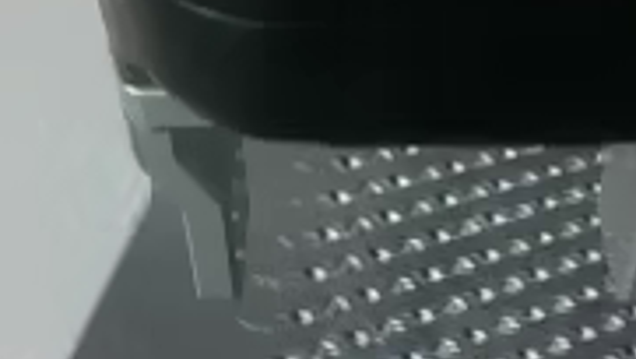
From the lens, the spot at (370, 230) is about 391 millimeters away.
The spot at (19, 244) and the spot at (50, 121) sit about 62 millimeters from each other.
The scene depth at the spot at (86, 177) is 381 millimeters.
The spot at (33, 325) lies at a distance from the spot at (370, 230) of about 126 millimeters.
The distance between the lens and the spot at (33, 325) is 330 millimeters.
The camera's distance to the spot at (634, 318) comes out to 396 millimeters.
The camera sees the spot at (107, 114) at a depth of 407 millimeters.
